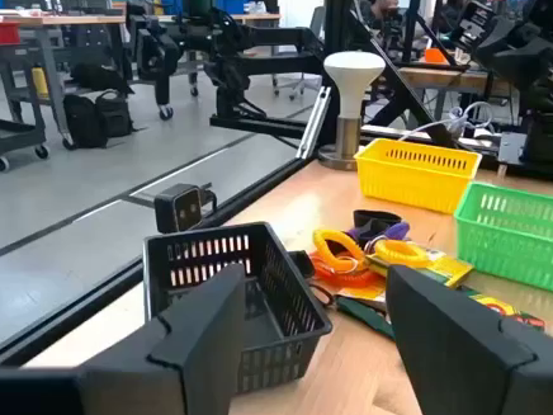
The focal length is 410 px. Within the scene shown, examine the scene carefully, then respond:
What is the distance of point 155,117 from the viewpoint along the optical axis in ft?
13.842

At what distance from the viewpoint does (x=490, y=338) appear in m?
0.065

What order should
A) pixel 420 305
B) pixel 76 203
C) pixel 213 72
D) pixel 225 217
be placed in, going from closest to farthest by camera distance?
pixel 420 305 < pixel 225 217 < pixel 213 72 < pixel 76 203

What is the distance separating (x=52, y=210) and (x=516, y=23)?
2431mm

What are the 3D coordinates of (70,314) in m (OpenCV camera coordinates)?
(-0.172, 0.089, 0.344)

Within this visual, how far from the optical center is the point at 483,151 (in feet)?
2.248

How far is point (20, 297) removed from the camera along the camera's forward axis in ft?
5.314

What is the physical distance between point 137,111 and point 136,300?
4.375 meters

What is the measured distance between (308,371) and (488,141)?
622 millimetres

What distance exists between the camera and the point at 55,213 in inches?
90.76

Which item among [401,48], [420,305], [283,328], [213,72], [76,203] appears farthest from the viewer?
[76,203]

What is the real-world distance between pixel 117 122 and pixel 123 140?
185mm

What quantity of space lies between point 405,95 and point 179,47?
0.401 metres

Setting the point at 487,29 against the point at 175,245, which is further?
the point at 487,29

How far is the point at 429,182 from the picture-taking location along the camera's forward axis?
1.683 ft

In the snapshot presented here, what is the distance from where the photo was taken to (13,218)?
7.334 ft

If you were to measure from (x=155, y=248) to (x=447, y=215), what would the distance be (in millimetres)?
364

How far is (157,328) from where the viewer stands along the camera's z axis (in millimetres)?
70

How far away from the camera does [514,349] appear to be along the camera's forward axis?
6.2cm

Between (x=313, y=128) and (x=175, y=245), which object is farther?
(x=313, y=128)

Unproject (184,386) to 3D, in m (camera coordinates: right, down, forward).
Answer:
(-0.013, 0.026, 0.059)

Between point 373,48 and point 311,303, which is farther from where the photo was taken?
point 373,48

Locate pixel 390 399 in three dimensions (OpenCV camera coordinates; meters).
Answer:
(0.075, 0.127, 0.270)
